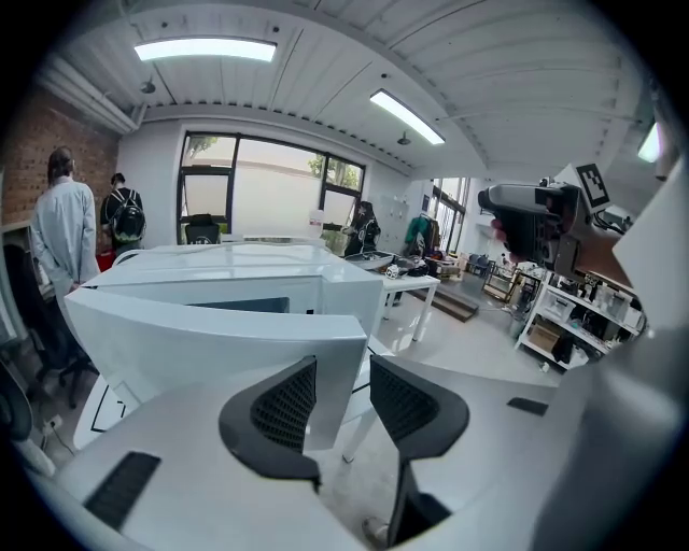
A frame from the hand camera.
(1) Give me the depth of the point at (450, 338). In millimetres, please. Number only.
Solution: 1887
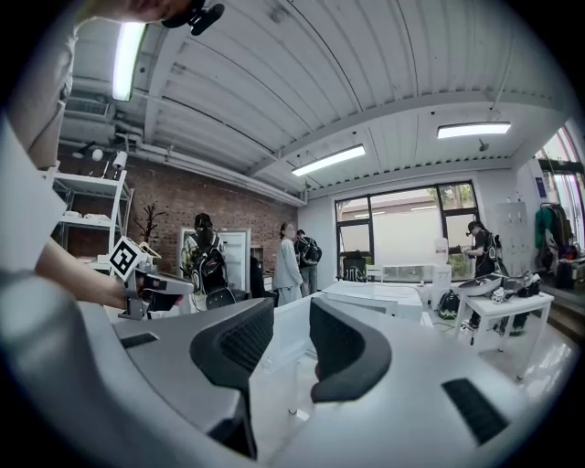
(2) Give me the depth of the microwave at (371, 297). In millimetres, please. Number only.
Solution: 513
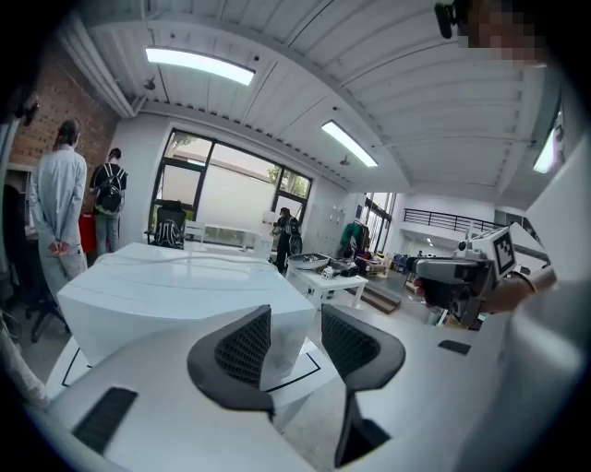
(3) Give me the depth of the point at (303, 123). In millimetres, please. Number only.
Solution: 2008
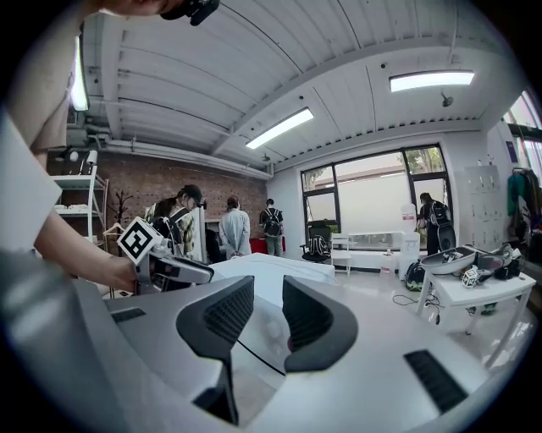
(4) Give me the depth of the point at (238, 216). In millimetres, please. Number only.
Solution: 1593
